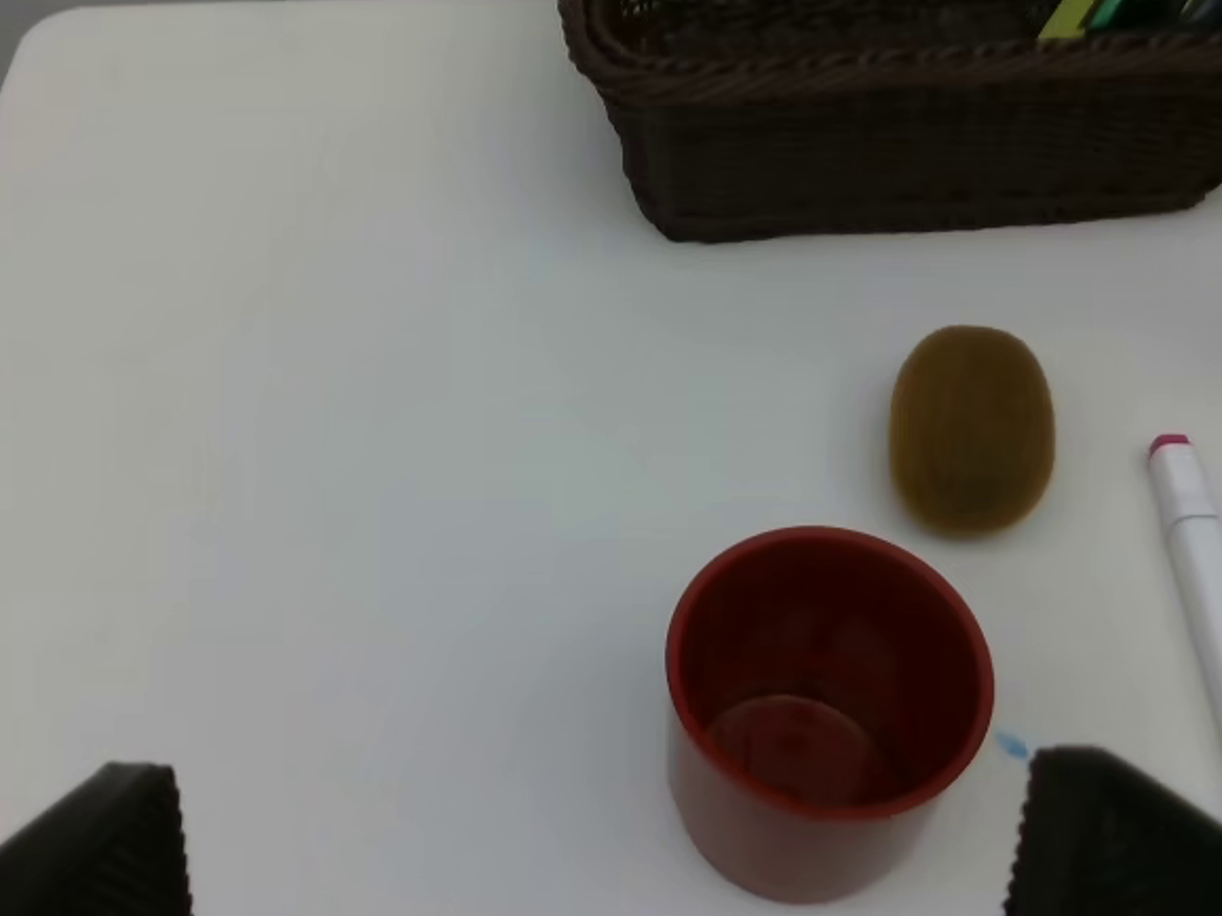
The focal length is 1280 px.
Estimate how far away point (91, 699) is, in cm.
43.0
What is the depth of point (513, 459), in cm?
48.4
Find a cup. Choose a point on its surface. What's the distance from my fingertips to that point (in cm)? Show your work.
Where the fingertips would meet: at (600, 797), depth: about 12.4 cm
Cup: at (830, 708), depth: about 40.9 cm
Forward = object depth - fingertip depth = 40.9 - 12.4 = 28.5 cm
Right of the fingertips: about 8.1 cm
Down from the fingertips: about 4.1 cm
Total distance = sqrt(forward^2 + right^2 + down^2) = sqrt(28.5^2 + 8.1^2 + 4.1^2) = 29.9 cm
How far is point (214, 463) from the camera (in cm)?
48.5
